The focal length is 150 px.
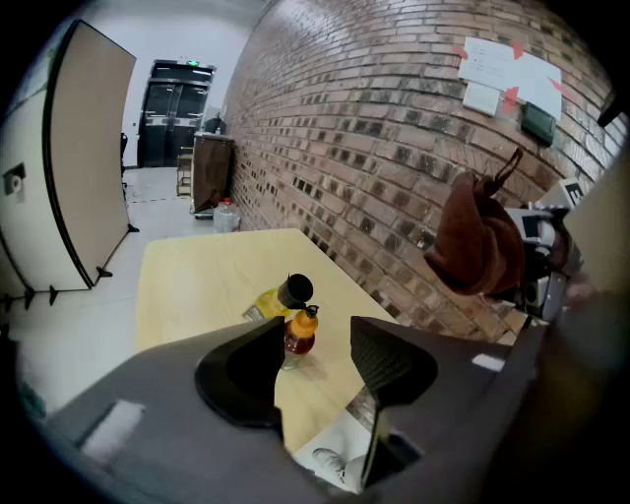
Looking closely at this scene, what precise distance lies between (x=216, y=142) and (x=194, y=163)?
0.32 meters

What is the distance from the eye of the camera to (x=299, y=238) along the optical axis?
2.138 feet

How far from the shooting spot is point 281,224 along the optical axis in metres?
0.86

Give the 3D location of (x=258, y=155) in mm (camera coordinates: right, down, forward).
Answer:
(-464, -741, 1017)

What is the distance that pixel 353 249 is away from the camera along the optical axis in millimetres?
519

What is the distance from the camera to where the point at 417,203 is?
1.135ft

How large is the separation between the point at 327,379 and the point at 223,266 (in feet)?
1.25

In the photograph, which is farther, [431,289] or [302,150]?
[302,150]

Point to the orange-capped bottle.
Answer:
[301,333]

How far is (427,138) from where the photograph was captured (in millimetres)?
289

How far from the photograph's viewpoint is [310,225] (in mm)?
671

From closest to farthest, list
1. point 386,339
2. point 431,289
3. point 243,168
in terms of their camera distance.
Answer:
point 386,339, point 431,289, point 243,168

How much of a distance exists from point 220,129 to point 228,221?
6.708 feet

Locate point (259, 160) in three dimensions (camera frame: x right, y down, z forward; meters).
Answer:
(-0.444, -0.676, 1.006)

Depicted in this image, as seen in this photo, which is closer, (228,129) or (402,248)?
(402,248)

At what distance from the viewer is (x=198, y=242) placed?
1.336 feet

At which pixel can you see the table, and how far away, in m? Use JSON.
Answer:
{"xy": [196, 276], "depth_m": 0.317}

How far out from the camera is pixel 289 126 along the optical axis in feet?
2.28

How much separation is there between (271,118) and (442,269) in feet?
4.18
